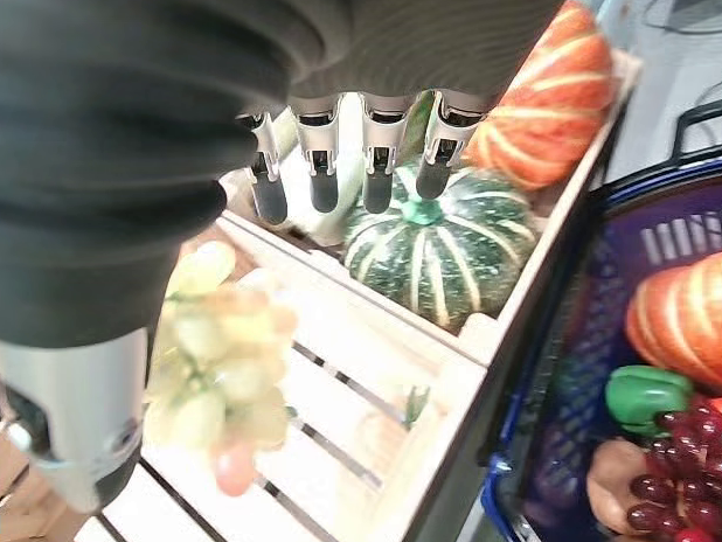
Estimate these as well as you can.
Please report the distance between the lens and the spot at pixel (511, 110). Somewhere near 45.3 cm.
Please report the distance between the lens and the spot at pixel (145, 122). Somewhere near 5.3 cm.
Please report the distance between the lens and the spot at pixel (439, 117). Somewhere near 13.4 cm.
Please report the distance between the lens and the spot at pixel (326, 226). Somewhere near 48.3 cm.
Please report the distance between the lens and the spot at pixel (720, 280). Somewhere near 39.5 cm.
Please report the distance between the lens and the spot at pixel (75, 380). Somewhere near 6.6 cm.
